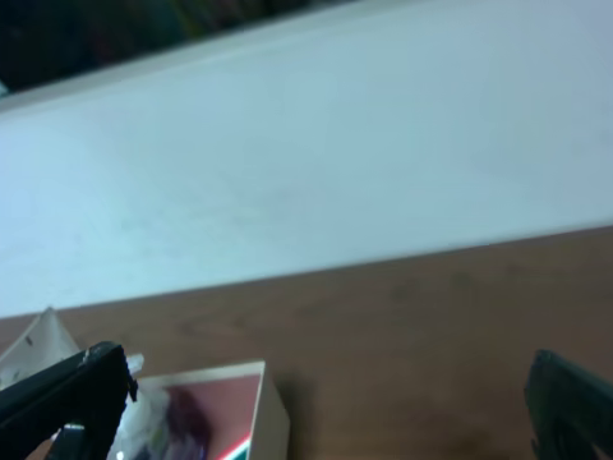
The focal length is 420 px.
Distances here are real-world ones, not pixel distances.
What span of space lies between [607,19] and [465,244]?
1.081ft

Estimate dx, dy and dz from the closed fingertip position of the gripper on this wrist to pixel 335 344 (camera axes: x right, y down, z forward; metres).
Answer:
(0.035, 0.114, 0.445)

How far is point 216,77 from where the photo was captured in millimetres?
548

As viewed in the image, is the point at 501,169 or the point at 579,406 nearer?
the point at 579,406

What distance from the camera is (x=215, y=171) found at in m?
0.62

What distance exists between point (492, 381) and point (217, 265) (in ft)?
1.48

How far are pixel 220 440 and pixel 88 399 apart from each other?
1.378ft

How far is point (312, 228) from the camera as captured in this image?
64.3cm

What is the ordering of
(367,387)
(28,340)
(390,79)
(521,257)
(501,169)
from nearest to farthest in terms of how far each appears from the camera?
(28,340)
(367,387)
(390,79)
(501,169)
(521,257)

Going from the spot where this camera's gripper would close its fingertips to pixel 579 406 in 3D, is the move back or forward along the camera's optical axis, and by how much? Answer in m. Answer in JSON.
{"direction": "back", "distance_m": 0.020}

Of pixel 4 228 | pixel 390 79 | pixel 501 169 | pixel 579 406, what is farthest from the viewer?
pixel 4 228

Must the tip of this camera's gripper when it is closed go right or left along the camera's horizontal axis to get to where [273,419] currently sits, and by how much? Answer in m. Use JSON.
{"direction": "left", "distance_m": 0.034}

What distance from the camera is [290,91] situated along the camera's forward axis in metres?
0.54

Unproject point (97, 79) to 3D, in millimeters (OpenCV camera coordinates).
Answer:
(-293, -211, 590)

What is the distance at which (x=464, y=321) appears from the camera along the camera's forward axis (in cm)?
51.7

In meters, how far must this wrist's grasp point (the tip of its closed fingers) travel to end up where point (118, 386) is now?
0.05

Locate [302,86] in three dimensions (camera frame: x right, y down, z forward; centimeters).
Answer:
(-0.5, -18.7, 53.9)

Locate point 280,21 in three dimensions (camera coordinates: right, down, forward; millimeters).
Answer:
(-33, -267, 528)

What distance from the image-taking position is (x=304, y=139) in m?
0.57

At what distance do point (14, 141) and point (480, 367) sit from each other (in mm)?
718

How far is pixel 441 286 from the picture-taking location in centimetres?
58.6

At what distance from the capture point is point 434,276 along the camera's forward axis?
2.002 ft

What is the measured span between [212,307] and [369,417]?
341 millimetres

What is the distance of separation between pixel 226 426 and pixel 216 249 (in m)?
0.30

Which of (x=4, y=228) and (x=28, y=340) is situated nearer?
(x=28, y=340)

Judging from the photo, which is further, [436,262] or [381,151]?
[436,262]

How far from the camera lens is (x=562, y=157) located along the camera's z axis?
1.772 ft
